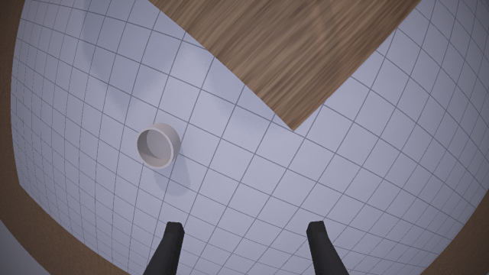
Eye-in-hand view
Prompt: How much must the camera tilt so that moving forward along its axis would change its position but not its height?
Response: 71 deg.

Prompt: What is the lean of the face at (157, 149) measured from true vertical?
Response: 90 deg.

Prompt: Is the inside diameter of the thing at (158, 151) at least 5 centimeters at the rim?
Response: No.

